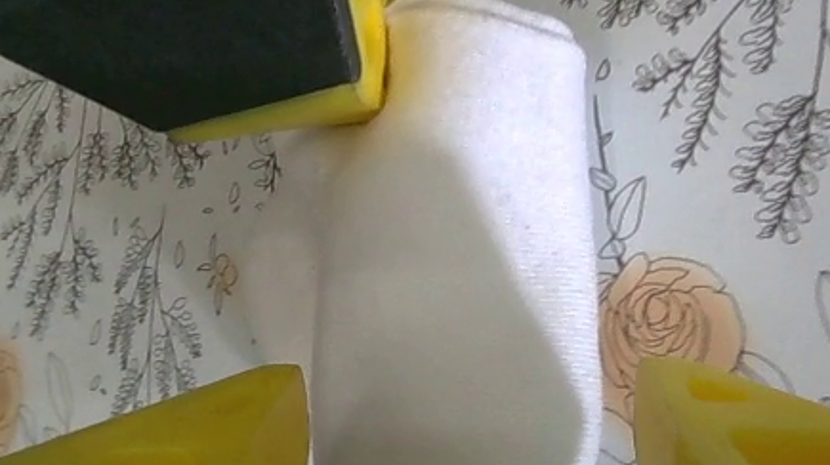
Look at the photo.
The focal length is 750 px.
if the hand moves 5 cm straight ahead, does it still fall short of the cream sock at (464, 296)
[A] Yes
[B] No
[B]
